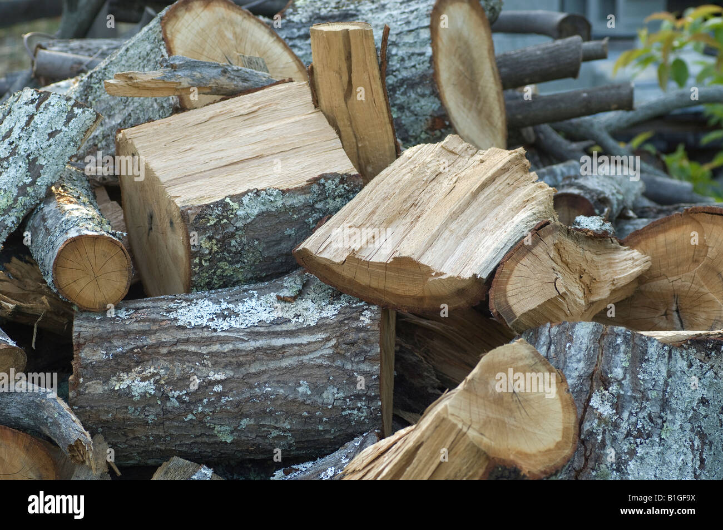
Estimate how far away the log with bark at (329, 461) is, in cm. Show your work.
Endpoints: (270, 479), (378, 434)
True span: about 37.5 cm
Span in pixels = sqrt((378 - 270)^2 + (479 - 434)^2) = 117 px
Focal length: about 1290 px
Distance = focal length * true span / span in pixels = 1290 * 37.5 / 117 = 413.5 cm
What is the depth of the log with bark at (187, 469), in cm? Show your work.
Endpoints: (151, 479), (223, 478)
True span: about 23.0 cm
Span in pixels = sqrt((223 - 151)^2 + (479 - 478)^2) = 72 px
Distance = focal length * true span / span in pixels = 1290 * 23.0 / 72 = 412.1 cm
